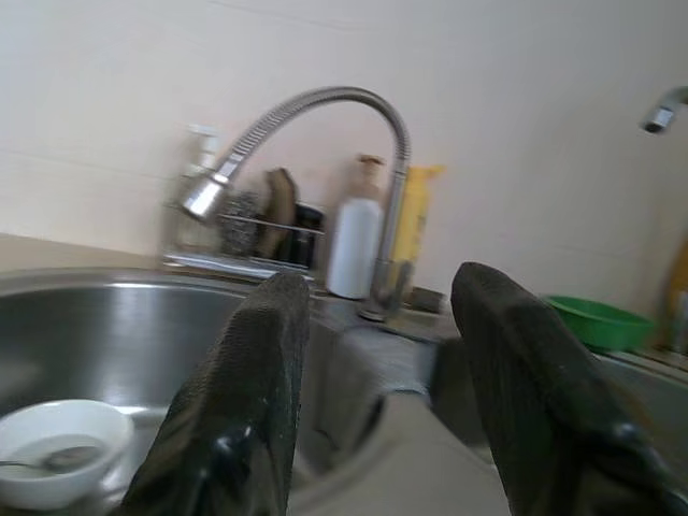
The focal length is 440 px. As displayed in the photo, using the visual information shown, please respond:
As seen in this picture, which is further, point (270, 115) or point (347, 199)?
point (347, 199)

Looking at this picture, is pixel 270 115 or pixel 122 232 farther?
pixel 122 232

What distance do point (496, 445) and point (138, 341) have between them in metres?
0.50

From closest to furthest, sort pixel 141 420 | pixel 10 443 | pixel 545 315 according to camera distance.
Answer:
pixel 545 315 → pixel 10 443 → pixel 141 420

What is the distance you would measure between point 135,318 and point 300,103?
30.5cm

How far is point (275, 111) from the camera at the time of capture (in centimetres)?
40.6

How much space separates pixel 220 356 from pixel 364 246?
50.5 centimetres

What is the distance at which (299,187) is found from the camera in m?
0.61

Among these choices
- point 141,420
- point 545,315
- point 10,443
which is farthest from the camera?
point 141,420

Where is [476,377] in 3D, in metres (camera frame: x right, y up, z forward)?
(0.026, -0.025, 0.085)

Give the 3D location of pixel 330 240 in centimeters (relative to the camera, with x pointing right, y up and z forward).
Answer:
(-1.8, 1.5, 58.9)

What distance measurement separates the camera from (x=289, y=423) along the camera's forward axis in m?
0.07

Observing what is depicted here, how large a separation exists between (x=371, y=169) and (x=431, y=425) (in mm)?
362

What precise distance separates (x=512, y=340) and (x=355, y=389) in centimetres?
33.4

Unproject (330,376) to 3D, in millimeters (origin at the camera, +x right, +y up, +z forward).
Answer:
(-14, -129, 445)

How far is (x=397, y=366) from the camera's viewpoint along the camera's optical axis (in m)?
0.40

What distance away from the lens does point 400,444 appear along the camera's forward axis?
0.900 feet

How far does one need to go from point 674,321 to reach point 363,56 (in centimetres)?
61.2

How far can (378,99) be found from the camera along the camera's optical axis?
465 mm

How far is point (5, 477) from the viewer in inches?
14.17

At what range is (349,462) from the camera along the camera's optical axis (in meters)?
0.25

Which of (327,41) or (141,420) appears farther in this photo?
(327,41)

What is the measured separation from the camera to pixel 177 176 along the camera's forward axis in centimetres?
59.1
